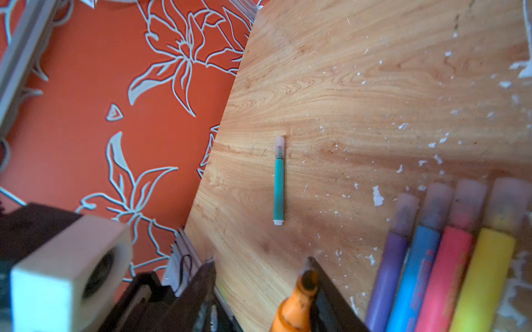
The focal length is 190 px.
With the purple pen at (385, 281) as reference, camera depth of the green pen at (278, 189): farther.
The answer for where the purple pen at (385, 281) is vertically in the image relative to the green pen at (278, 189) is down.
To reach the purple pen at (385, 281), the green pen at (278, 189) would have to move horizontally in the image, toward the right.
